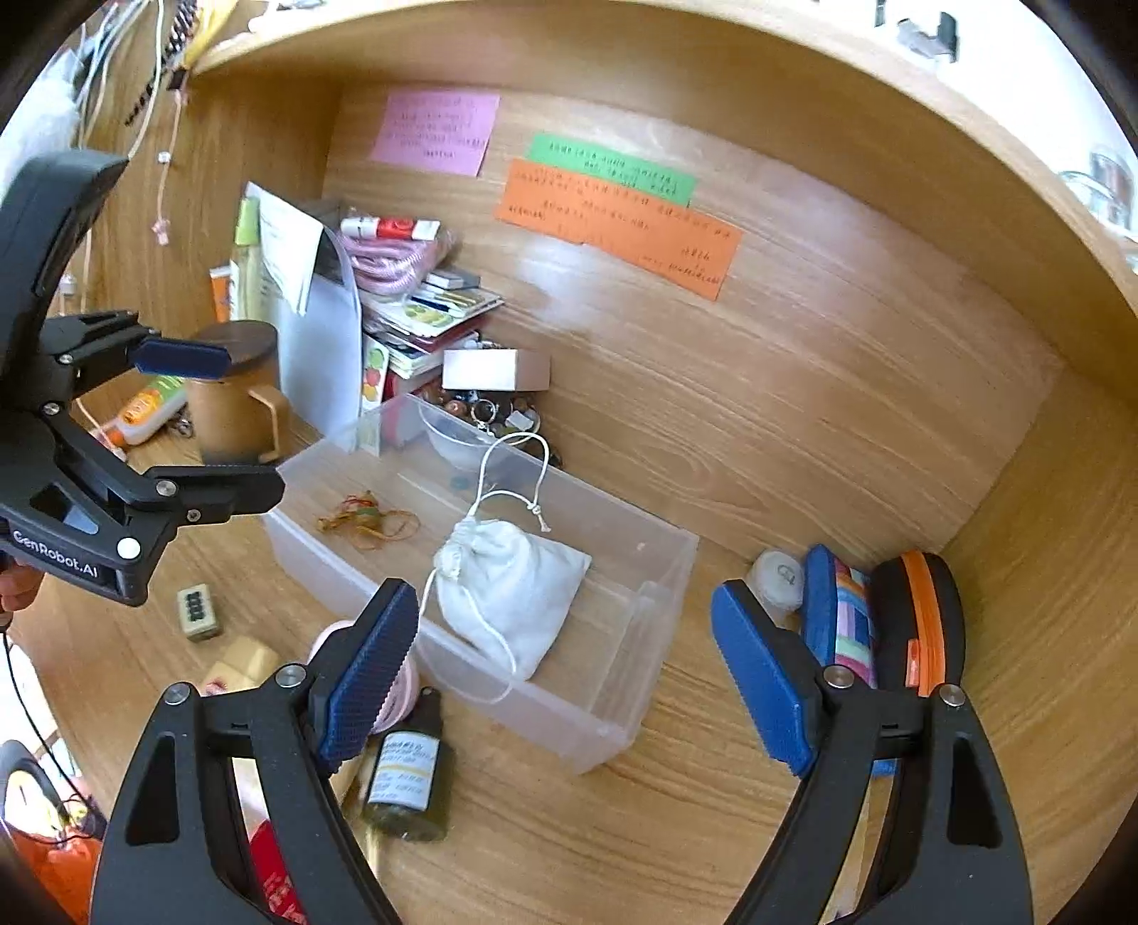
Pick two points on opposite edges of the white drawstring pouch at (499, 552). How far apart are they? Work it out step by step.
Physical span ≈ 9.6 cm
Opposite edges: (453, 529), (577, 591)
Span in the image = √((577 - 453)² + (591 - 529)²) = 139 px
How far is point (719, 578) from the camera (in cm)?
38.4
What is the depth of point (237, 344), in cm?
26.1
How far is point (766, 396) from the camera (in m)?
0.337
